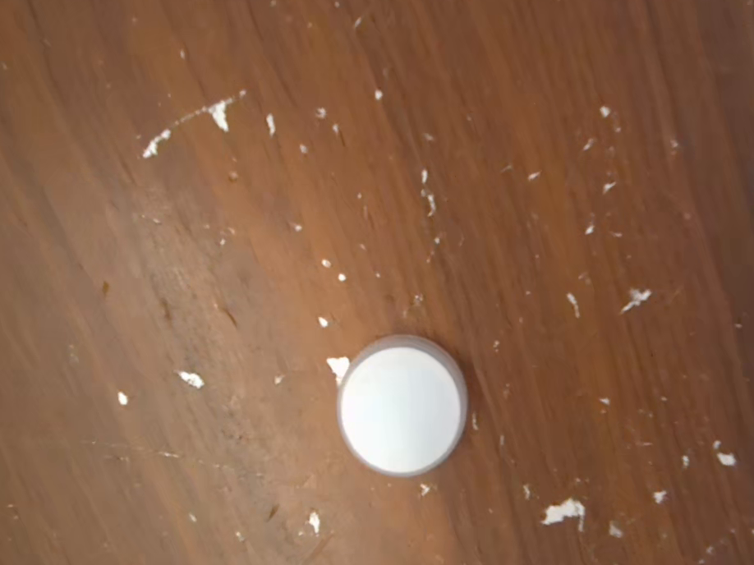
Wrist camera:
Operator: width check, the white cap vs 1 in: is it wider
Robot: yes
Operator: Looking at this photo, what's the depth of the white cap? Measure in inches. A rough figure will do.
Robot: 7
